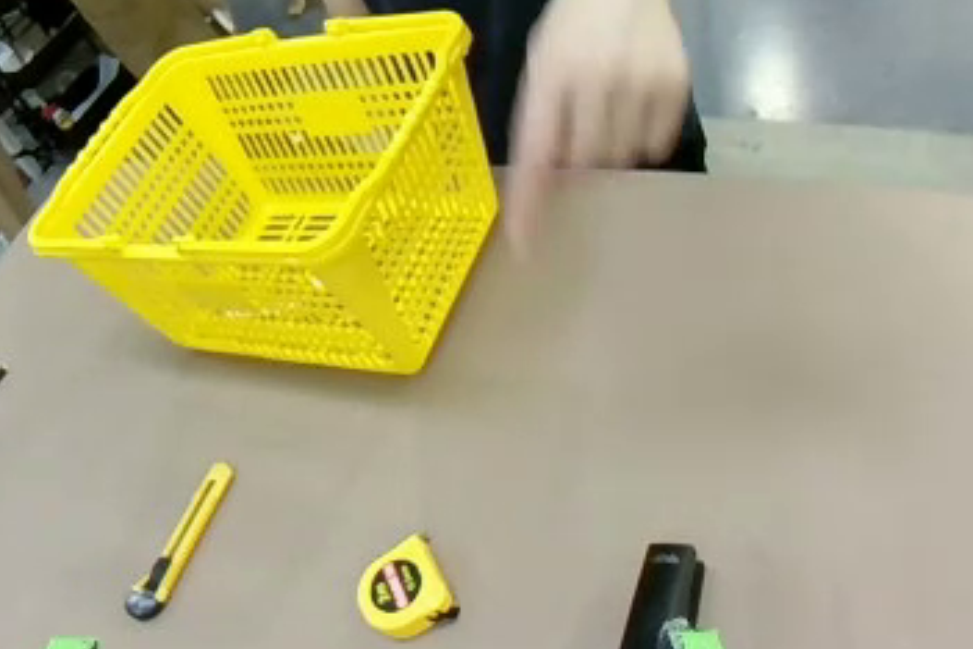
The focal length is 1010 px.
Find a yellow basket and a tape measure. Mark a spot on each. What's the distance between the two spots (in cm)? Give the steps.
Yellow basket: pixel (281, 198), depth ≈ 100.9 cm
Tape measure: pixel (406, 600), depth ≈ 64.8 cm
Offset in the image plane ≈ 33.7 cm
Depth offset = 100.9 − 64.8 = 36.1 cm
Total distance = √(offset in the image plane² + depth offset²) = √(33.7² + 36.1²) = 49.4 cm
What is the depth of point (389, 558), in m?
0.673
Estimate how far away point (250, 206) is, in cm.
100.8
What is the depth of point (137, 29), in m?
2.337
